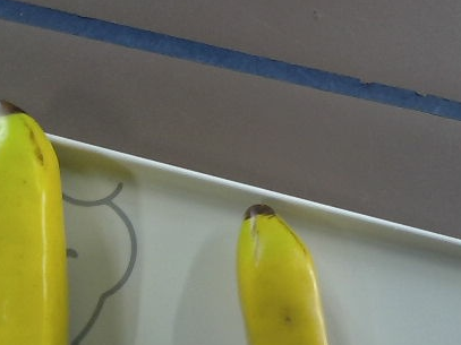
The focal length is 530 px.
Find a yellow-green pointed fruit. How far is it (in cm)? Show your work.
Position in the image: (275, 273)
Opposite edges: (243, 313), (319, 301)
Size in pixels = sqrt((319 - 243)^2 + (313 - 301)^2) = 77 px
Real size: about 2.9 cm
Distance from the camera = focal length * real size / size in pixels = 530 * 2.9 / 77 = 20.0 cm
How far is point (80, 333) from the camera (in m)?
0.214
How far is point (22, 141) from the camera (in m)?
0.189
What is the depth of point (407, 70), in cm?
26.9
